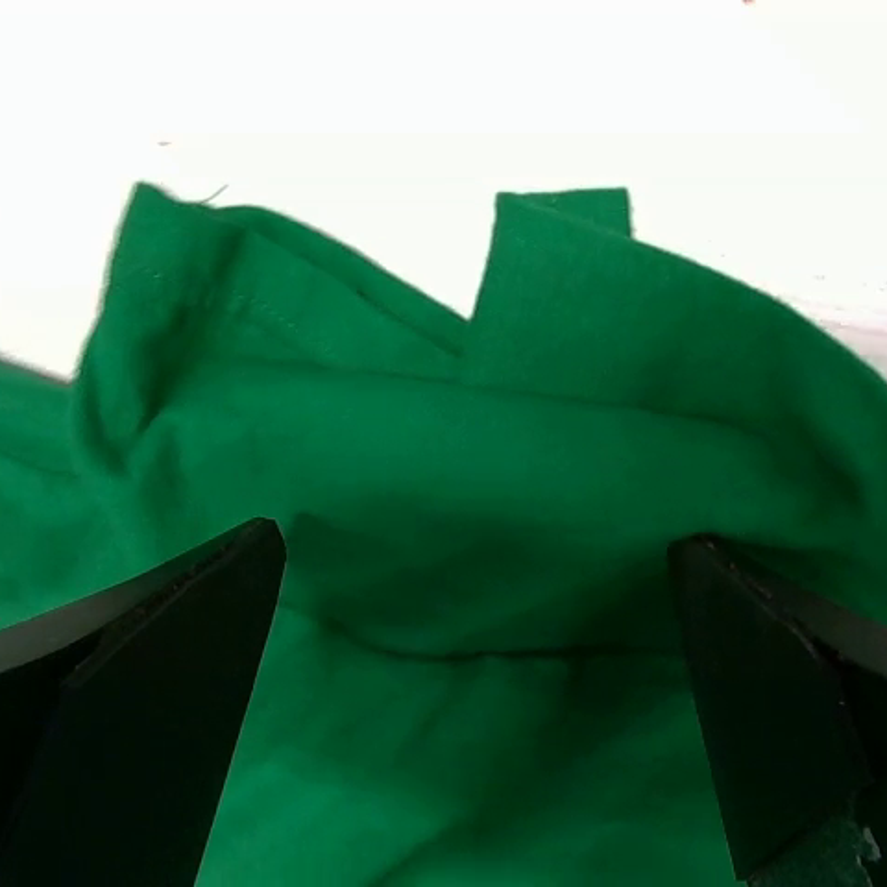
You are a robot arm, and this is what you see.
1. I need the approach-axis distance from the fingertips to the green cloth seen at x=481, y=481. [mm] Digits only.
5
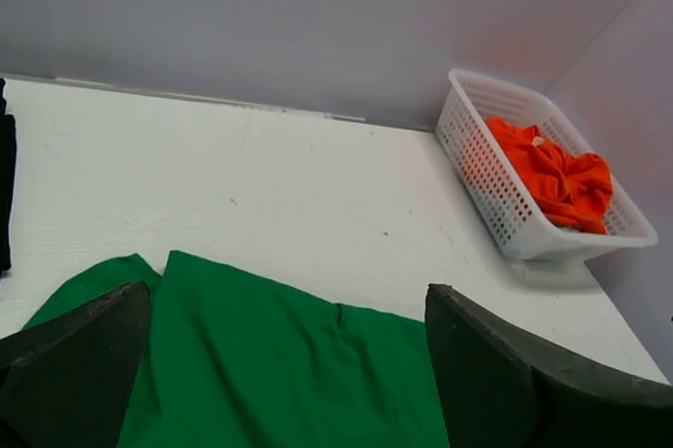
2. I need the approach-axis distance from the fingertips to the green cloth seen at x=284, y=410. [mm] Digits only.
75
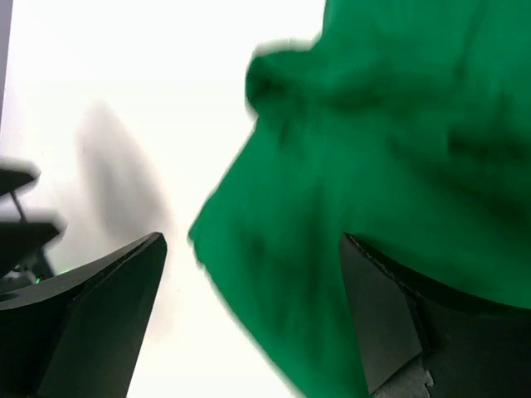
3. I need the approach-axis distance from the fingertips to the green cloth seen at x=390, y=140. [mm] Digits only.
34
